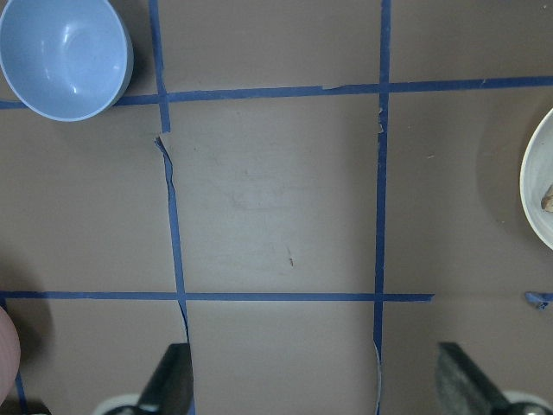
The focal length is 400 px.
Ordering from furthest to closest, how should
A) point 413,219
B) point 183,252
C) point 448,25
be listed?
point 183,252, point 413,219, point 448,25

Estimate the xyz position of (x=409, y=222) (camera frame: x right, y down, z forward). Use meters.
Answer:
(0.148, 0.015, 0.452)

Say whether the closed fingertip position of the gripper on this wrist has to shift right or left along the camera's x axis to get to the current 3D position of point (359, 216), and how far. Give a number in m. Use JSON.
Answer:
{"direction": "right", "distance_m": 0.080}

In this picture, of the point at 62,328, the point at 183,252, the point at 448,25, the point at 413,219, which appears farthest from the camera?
the point at 62,328

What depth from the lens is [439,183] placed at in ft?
1.441

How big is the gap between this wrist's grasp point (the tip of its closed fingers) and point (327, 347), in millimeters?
357

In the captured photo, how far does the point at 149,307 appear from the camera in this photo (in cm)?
50.4

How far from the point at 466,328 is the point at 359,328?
0.124 m

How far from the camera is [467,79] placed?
413 mm

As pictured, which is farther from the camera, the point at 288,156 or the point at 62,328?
the point at 62,328

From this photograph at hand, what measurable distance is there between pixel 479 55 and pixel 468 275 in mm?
238

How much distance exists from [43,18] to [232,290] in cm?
36.0

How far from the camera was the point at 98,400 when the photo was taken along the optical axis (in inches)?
21.37

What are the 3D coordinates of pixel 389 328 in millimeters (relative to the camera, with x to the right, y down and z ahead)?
(133, 143, 483)

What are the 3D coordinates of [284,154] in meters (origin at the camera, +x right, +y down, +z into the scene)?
(0.007, -0.061, 0.446)

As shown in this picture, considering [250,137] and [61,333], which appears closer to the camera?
[250,137]

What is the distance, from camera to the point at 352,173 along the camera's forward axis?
1.459 feet

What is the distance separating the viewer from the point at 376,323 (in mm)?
483

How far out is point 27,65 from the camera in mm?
415

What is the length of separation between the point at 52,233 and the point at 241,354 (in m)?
0.279

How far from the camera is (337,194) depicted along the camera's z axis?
451 millimetres

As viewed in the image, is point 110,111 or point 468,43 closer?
point 468,43

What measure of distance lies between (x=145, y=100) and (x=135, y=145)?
0.052 meters

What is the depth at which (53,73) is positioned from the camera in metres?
0.433

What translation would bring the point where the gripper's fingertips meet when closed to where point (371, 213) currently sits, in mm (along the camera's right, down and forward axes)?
(93, -52, 293)

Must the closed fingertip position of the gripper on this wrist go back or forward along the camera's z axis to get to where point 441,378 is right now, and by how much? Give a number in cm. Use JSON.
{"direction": "back", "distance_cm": 2.0}

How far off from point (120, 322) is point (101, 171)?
19.3 centimetres
